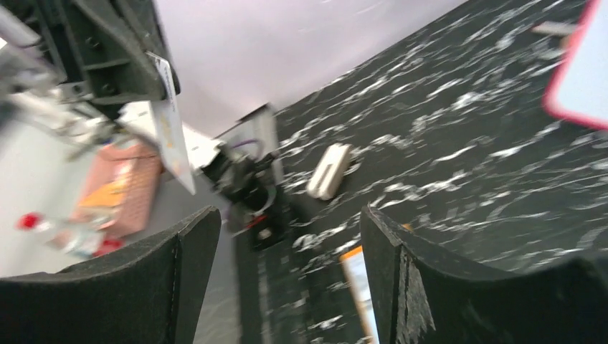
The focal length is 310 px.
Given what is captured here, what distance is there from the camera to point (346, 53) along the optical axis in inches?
29.20

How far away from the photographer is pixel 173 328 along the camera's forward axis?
0.310 ft

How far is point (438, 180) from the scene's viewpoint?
45.9 centimetres

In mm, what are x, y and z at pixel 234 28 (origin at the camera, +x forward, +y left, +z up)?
(662, 151, 315)

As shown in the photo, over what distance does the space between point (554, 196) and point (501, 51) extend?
29.5cm

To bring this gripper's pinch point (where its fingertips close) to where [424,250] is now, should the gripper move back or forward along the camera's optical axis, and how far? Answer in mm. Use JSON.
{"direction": "back", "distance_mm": 62}

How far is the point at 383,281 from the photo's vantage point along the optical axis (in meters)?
0.108

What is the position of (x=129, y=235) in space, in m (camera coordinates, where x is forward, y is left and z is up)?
(0.787, 0.447, -0.154)

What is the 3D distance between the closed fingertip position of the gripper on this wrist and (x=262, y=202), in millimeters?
433

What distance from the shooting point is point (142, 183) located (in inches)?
32.28

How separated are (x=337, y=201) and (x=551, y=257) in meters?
0.292

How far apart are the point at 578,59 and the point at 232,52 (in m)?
0.608

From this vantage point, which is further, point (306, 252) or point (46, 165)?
point (46, 165)

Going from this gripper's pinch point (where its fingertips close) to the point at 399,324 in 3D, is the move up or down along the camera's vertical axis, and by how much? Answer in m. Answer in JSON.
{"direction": "down", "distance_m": 0.026}

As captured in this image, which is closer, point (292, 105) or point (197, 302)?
point (197, 302)

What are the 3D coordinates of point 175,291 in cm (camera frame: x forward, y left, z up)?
(9.6, 4.0, -3.6)

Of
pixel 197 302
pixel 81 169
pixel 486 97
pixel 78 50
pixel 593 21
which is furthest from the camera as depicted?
pixel 81 169

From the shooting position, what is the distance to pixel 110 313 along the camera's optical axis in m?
0.064

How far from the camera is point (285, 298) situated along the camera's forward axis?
1.559 feet

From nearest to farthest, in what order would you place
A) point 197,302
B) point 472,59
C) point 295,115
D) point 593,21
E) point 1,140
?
point 197,302, point 593,21, point 472,59, point 295,115, point 1,140

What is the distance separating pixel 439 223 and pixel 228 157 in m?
0.335

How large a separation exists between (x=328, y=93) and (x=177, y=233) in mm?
656

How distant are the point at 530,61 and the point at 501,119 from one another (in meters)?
0.125

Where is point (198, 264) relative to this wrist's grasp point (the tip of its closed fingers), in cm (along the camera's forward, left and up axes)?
(-3.1, 3.2, -1.7)

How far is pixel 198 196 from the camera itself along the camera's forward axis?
748mm

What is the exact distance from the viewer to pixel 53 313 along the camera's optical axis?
50 millimetres

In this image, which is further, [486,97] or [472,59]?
[472,59]
